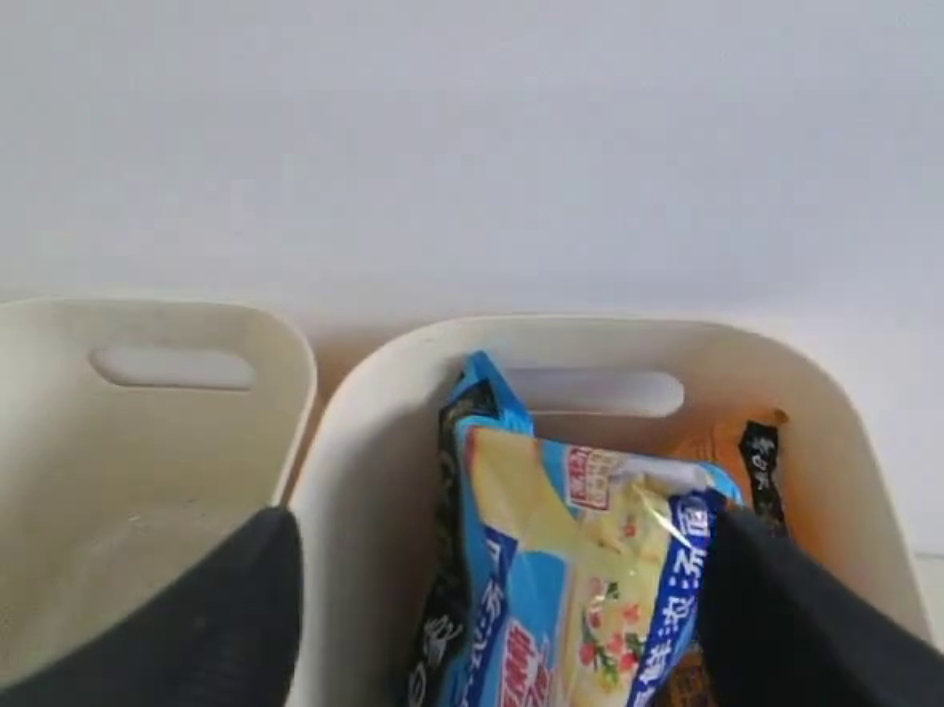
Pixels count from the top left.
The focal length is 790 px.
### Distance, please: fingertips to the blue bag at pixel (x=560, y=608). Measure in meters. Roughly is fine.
Approx. 0.10m.

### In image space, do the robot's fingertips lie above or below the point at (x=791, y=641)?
Above.

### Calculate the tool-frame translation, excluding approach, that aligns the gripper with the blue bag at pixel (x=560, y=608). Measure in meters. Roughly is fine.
Right 0.02m, down 0.07m.

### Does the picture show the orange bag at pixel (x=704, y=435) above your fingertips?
Yes.

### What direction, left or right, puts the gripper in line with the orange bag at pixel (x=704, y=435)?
Right.

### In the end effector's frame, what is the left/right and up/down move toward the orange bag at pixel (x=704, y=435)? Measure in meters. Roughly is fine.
Right 0.08m, down 0.06m.

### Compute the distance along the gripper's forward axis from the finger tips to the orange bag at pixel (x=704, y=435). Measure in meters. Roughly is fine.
Approx. 0.16m.

